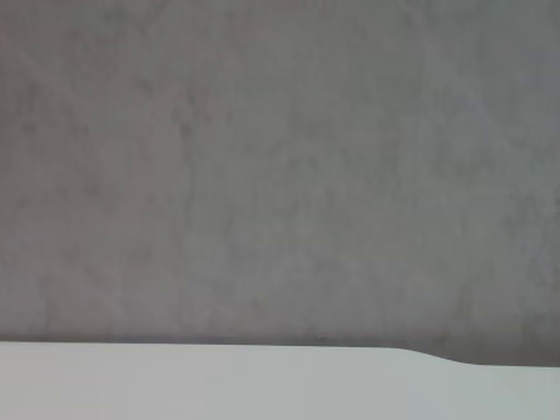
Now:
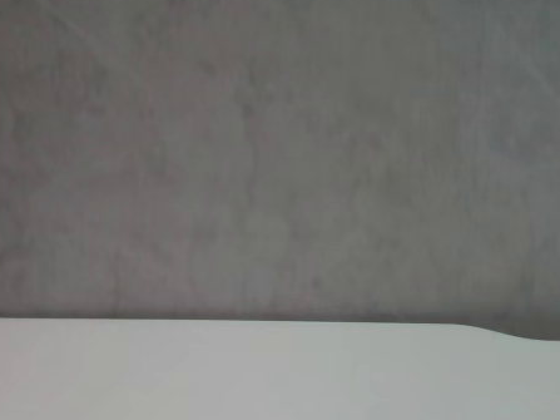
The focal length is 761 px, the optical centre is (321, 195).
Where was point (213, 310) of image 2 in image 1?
[147, 333]
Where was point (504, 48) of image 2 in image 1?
[442, 73]
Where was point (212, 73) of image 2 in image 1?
[149, 92]
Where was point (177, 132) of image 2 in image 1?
[112, 151]
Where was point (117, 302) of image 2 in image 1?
[47, 324]
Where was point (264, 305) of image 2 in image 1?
[200, 328]
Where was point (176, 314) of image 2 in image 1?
[108, 336]
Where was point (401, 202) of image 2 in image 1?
[339, 225]
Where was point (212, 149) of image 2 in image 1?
[148, 169]
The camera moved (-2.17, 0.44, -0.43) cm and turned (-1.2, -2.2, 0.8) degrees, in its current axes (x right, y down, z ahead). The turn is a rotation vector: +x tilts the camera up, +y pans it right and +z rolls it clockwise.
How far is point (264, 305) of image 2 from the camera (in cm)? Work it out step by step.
In image 1: (200, 328)
Lens distortion: small
Corrected for the turn = (200, 328) rotated by (1.2, 2.2, -0.8) degrees = (232, 312)
Parallax in x = 232 - 264 = -32 px
Pixels from centre = 232 - 321 = -89 px
Depth = (focal length · move right - pixels from centre · move ahead) / parallax = (761 · (-2.17) - (-89) · (-0.43)) / (-32) = (-1651.37 - 38.27) / (-32) = -1689.64 / (-32) = 52.8 cm
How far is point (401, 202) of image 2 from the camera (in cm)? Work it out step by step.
In image 1: (339, 225)
Lens distortion: small
Corrected for the turn = (339, 225) rotated by (1.2, 2.2, -0.8) degrees = (369, 209)
Parallax in x = 369 - 401 = -32 px
Pixels from centre = 369 - 321 = 48 px
Depth = (focal length · move right - pixels from centre · move ahead) / parallax = (761 · (-2.17) - 48 · (-0.43)) / (-32) = (-1651.37 - (-20.64)) / (-32) = -1630.73 / (-32) = 51.0 cm
